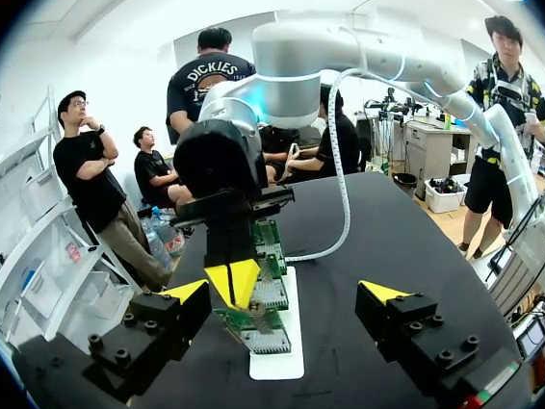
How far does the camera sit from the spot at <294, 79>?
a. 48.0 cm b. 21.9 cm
b
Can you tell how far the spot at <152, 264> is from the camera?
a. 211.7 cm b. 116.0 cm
b
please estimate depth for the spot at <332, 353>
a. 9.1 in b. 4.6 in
a
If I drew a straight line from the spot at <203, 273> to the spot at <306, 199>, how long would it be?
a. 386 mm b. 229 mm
a
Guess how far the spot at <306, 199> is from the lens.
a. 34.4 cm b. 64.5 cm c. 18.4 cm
b
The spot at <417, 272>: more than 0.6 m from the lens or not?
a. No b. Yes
a
